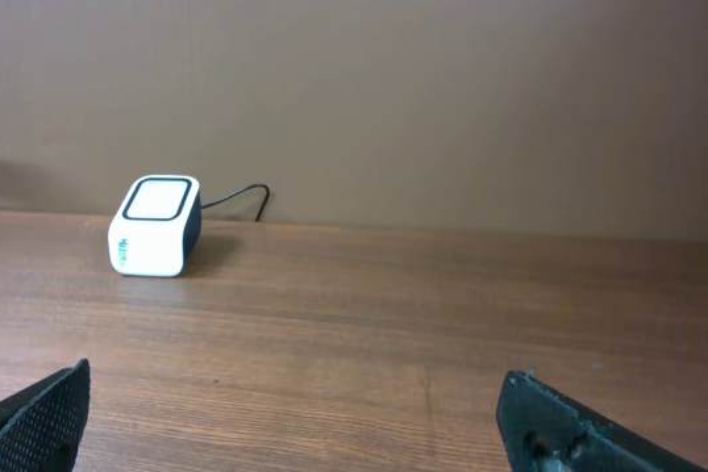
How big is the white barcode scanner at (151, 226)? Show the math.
Actual size ≈ 10.4 cm
Edges: (111, 226), (200, 226)
Size in the image = 200 - 111 = 89 px
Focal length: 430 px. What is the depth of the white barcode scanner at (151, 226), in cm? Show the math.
Distance = focal length * actual size / size in the image = 430 * 10.4 / 89 = 50.2 cm
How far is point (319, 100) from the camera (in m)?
0.557
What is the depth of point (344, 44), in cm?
52.4
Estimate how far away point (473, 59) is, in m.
0.513
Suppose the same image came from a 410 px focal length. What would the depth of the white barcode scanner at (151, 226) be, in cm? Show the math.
Distance = focal length * actual size / size in the image = 410 * 10.4 / 89 = 47.9 cm
